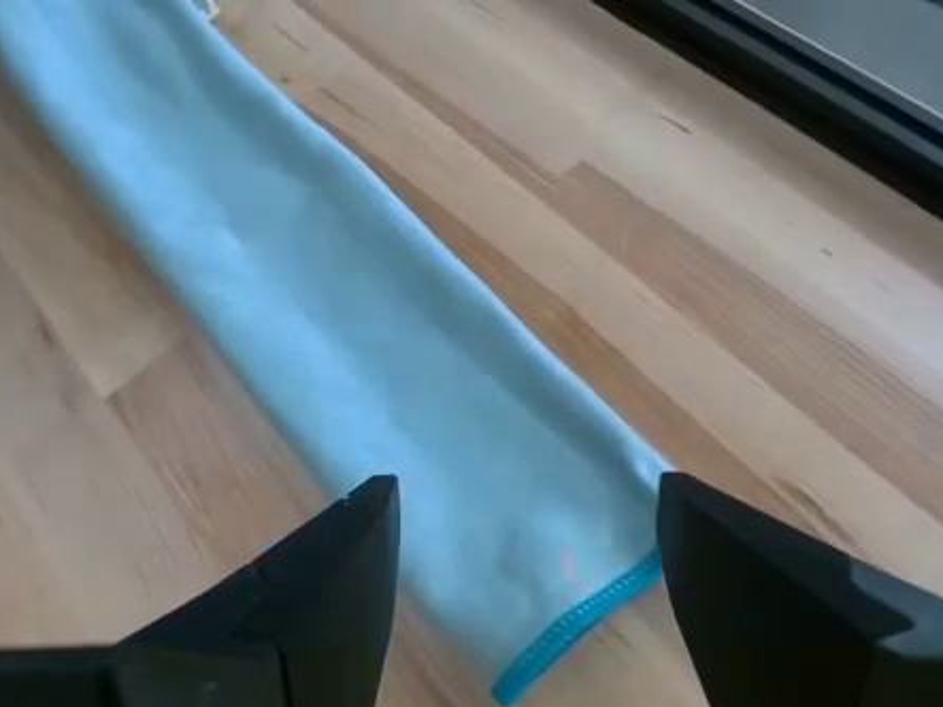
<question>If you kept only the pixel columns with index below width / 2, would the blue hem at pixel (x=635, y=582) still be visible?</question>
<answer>no</answer>
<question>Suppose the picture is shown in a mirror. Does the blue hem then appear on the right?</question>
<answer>no</answer>
